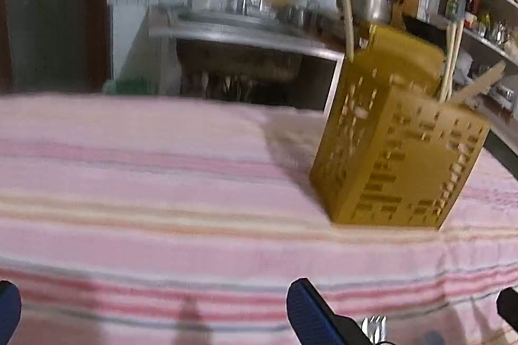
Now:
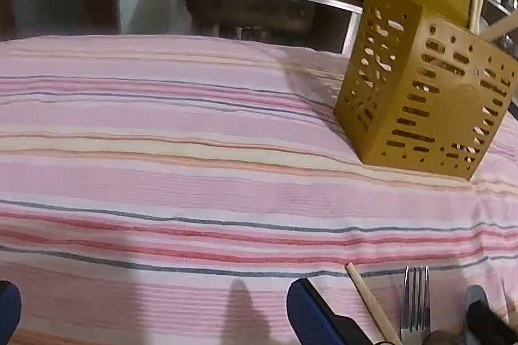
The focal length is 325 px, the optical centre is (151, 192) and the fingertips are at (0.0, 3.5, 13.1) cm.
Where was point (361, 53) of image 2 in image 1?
[336, 123]
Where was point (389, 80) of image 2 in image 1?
[358, 150]
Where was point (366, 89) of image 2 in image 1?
[338, 157]
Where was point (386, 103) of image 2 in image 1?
[354, 170]
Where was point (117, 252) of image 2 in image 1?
[114, 311]
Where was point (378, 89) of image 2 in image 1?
[347, 158]
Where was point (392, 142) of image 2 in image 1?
[361, 204]
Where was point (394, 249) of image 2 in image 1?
[357, 303]
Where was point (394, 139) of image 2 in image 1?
[363, 202]
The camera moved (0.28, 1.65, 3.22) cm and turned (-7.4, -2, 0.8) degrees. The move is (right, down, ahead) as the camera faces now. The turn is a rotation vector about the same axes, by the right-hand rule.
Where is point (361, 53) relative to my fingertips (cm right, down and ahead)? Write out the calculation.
In image 1: (336, 123)
Lens distortion: too large to triangulate
Estimated depth ≈ 20.2 cm
Right of the camera ≈ 16.8 cm
Down from the camera ≈ -11.1 cm
Offset = (right, down, depth) - fingertips = (16.8, -11.1, 20.2) - (0.0, 3.5, 13.1) = (16.8, -14.6, 7.1) cm
Would closing now pinch that exact spot? no
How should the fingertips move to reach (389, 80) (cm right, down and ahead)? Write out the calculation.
In image 1: (358, 150)
Lens distortion: too large to triangulate
Estimated depth ≈ 17.0 cm
Right of the camera ≈ 16.4 cm
Down from the camera ≈ -7.8 cm
Offset = (right, down, depth) - fingertips = (16.4, -7.8, 17.0) - (0.0, 3.5, 13.1) = (16.4, -11.3, 3.9) cm
Would closing now pinch that exact spot? no
